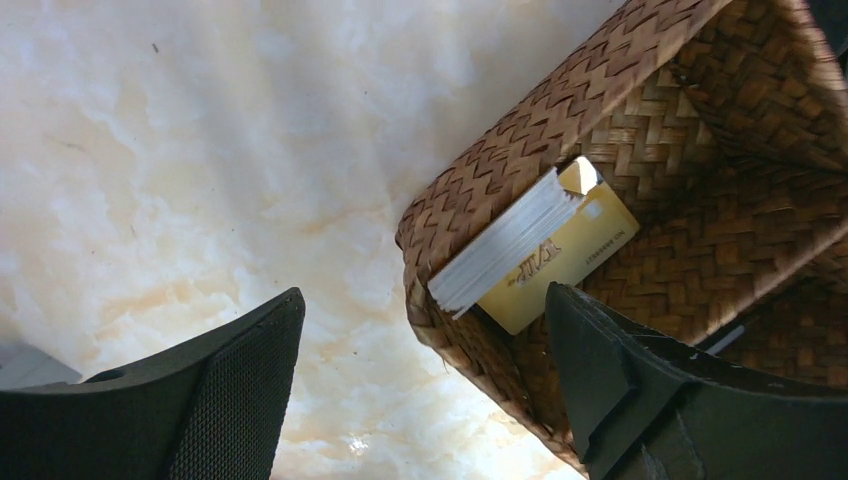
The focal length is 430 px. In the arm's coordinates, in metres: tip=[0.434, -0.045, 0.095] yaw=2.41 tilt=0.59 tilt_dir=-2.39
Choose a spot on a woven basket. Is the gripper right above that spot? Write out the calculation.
Woven basket: pixel (696, 99)
Where the gripper would land: (431, 296)
Gap right in the picture ~ 0.125 m
Gap up in the picture ~ 0.068 m
Picture right, in the arm's axes = (cos(yaw), sin(yaw)) = (cos(2.41), sin(2.41)) = (-0.744, 0.668)
Picture up, in the arm's axes = (-sin(yaw), cos(yaw)) = (-0.668, -0.744)
Move = gap right * picture right + gap up * picture up = 0.125 * (-0.744, 0.668) + 0.068 * (-0.668, -0.744) = (-0.138, 0.033) m
New position = tip + move = (0.434, -0.045) + (-0.138, 0.033) = (0.296, -0.012) m
Length of the move = sqrt((-0.138)**2 + 0.033**2) = 0.142 m
Lined up (within 0.02 m)? 0.142 >= 0.02, so no
